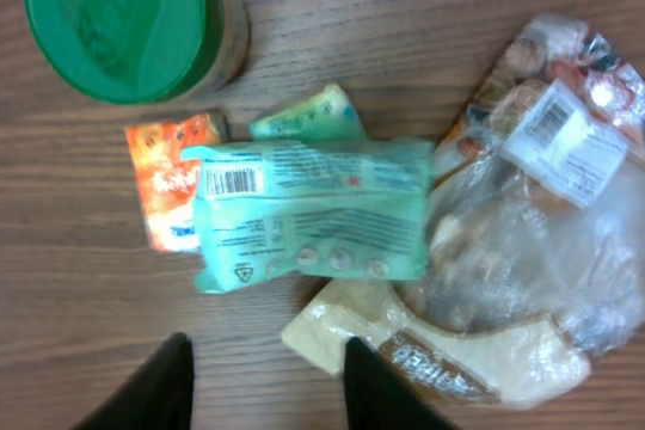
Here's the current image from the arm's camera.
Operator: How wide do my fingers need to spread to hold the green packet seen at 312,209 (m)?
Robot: 0.060 m
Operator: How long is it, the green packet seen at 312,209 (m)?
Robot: 0.107 m
